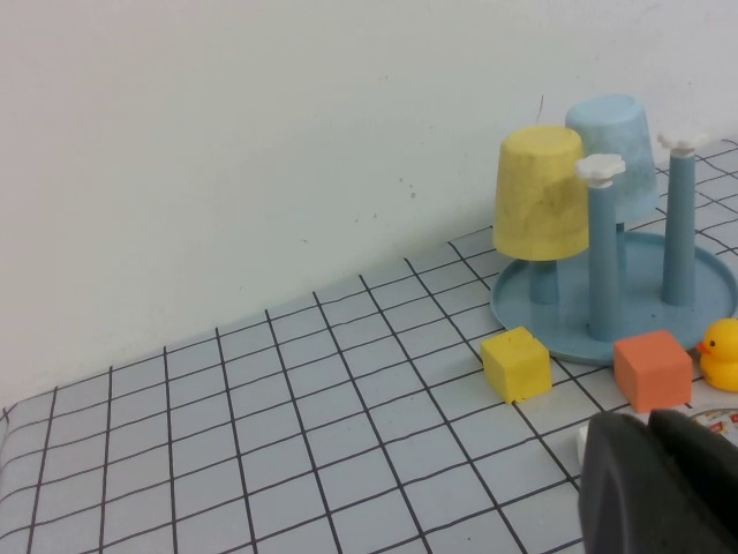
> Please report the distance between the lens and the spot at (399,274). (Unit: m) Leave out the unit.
0.671
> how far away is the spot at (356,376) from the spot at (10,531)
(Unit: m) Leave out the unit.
0.256
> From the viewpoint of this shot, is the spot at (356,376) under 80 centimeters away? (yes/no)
Yes
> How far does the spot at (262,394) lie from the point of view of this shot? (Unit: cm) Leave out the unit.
54.7
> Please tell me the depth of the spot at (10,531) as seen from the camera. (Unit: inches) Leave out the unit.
18.3
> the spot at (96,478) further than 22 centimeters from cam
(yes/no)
Yes
